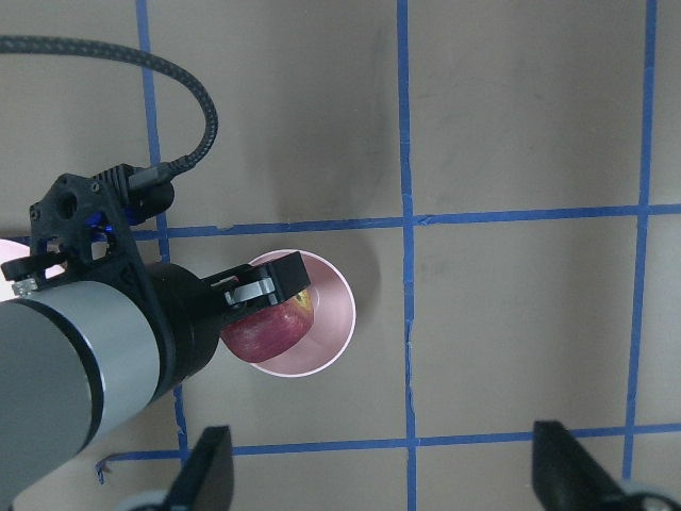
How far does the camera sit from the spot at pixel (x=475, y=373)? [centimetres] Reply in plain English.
The camera is separated from the spot at pixel (x=475, y=373) by 51.4 centimetres.
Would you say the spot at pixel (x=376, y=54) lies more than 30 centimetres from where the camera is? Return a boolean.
true
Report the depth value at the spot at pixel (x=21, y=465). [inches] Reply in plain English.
Measured from the camera, the spot at pixel (x=21, y=465) is 7.0 inches away.
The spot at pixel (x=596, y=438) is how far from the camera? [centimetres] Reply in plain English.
The spot at pixel (x=596, y=438) is at a depth of 52.8 centimetres.
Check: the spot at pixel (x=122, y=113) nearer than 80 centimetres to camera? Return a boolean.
true
